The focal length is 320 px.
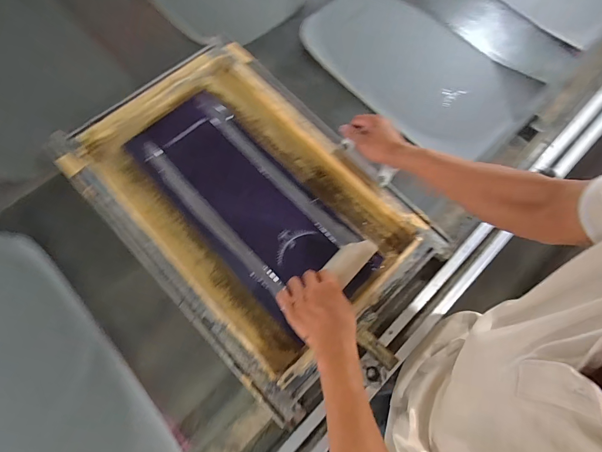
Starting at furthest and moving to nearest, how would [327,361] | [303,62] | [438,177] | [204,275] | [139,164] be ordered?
1. [303,62]
2. [139,164]
3. [204,275]
4. [438,177]
5. [327,361]

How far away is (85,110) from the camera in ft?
2.889

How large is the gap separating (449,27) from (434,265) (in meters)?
0.635

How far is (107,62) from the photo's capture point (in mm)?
801

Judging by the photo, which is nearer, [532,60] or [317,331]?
[317,331]

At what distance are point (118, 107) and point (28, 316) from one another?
1.339 ft

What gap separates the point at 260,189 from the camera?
24.60 inches

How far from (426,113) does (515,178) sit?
38.4 cm

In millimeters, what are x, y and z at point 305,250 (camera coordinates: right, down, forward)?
(9, 46, 596)

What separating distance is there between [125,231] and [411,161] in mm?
504

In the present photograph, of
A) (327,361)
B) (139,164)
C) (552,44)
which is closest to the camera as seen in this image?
(327,361)

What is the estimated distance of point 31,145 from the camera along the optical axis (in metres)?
0.883

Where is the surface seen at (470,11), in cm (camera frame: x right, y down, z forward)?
(43.5, -55.0, 83.6)

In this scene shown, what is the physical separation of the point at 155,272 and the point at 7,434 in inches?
12.60

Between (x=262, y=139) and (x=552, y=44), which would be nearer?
(x=262, y=139)

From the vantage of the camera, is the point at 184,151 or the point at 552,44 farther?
the point at 552,44

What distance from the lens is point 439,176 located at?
502mm

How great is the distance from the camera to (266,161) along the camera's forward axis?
647 millimetres

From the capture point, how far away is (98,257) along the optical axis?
570mm

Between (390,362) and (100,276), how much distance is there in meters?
0.510

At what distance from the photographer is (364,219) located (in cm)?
62.5

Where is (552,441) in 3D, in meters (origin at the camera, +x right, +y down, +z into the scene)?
(0.158, 0.135, 0.200)

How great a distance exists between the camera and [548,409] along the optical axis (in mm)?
212
